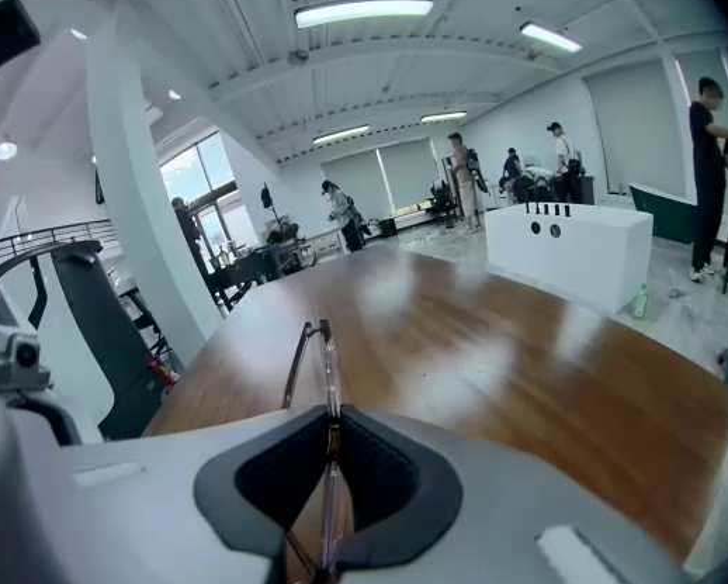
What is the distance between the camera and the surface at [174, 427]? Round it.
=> 18 cm
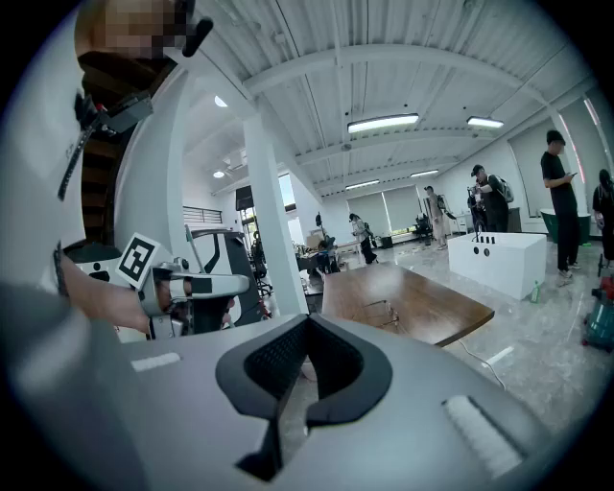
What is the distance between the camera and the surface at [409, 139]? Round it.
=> 218 cm
